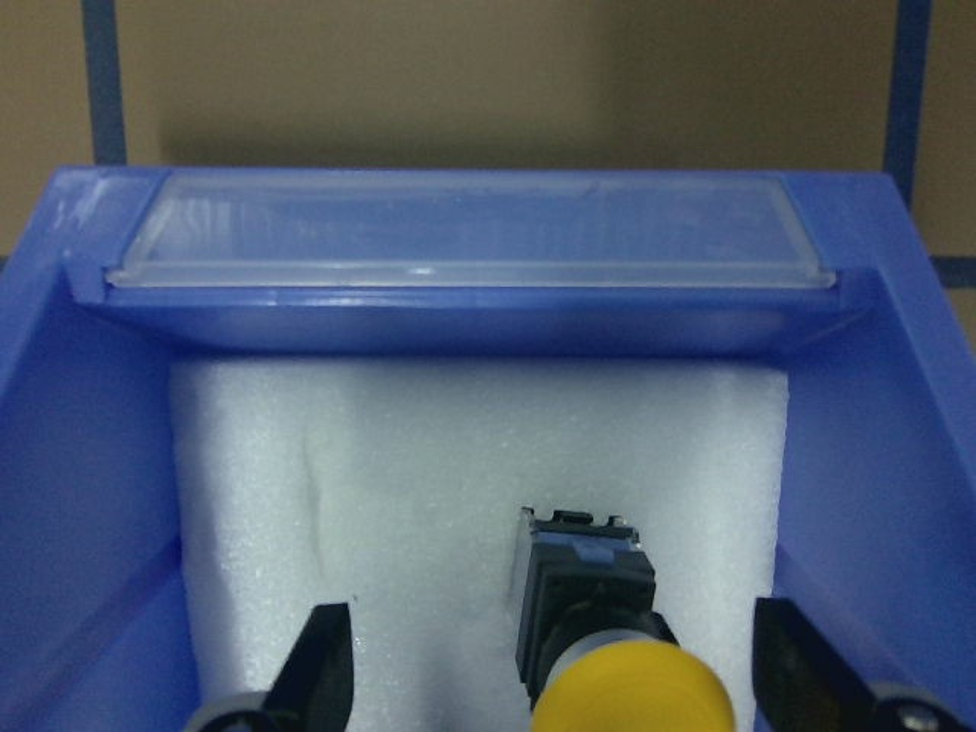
In terms of the image's left and right, which way does the yellow button go to reach the white foam? Answer: left
To get to the white foam, what vertical direction in the photo does the yellow button need to move in? Answer: up
If the gripper moves 9 centimeters straight forward, do its fingertips overshoot the position level with the white foam? Answer: Yes
If the robot picked up the yellow button and carried it to the white foam, would that object end up farther from the camera or closer to it than where it started? Answer: farther
